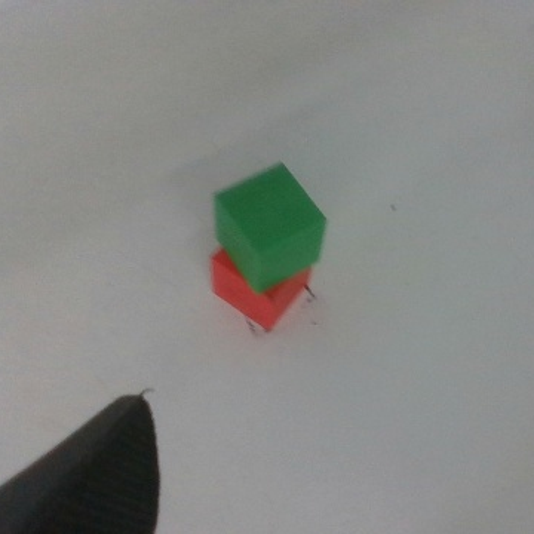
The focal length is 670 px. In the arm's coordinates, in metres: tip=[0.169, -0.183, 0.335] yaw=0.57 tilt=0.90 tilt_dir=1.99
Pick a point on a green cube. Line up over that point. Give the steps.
Green cube: pixel (270, 223)
Going straight down, the gripper lands: below the image
Offset right in the image ≈ -0.005 m
Offset up in the image ≈ 0.194 m
Image right, in the arm's axes = (cos(yaw), sin(yaw)) = (cos(0.57), sin(0.57)) = (0.842, 0.540)
Image up, in the arm's axes = (-sin(yaw), cos(yaw)) = (-0.540, 0.842)
Move = offset right × image right + offset up × image up = -0.005 × (0.842, 0.540) + 0.194 × (-0.540, 0.842) = (-0.109, 0.161) m
Target = tip + move = (0.169, -0.183) + (-0.109, 0.161) = (0.060, -0.022) m
Distance to move = √((-0.109)² + 0.161²) = 0.194 m
Lined up before the move (within 0.02 m)? 0.194 ≥ 0.02, so no
